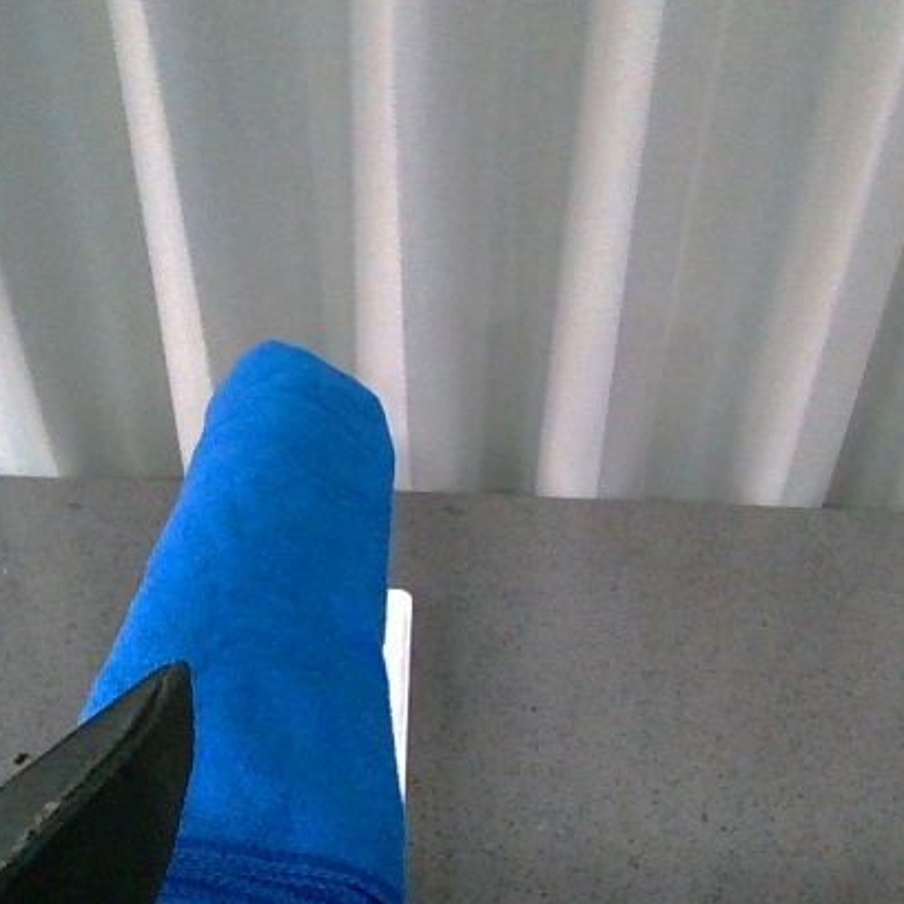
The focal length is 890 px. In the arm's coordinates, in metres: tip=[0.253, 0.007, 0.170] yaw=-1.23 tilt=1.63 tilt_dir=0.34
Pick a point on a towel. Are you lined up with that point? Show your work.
Towel: pixel (273, 637)
Spot straight below the gripper: below the image
Error right in the image ≈ -0.071 m
Error up in the image ≈ 0.167 m
Image right, in the arm's axes = (cos(yaw), sin(yaw)) = (cos(-1.23), sin(-1.23)) = (0.334, -0.942)
Image up, in the arm's axes = (-sin(yaw), cos(yaw)) = (0.942, 0.334)
Move = error right × image right + error up × image up = -0.071 × (0.334, -0.942) + 0.167 × (0.942, 0.334) = (0.134, 0.123) m
New position = tip + move = (0.253, 0.007) + (0.134, 0.123) = (0.387, 0.130) m
Length of the move = √(0.134² + 0.123²) = 0.182 m
Lined up (within 0.02 m)? 0.182 ≥ 0.02, so no
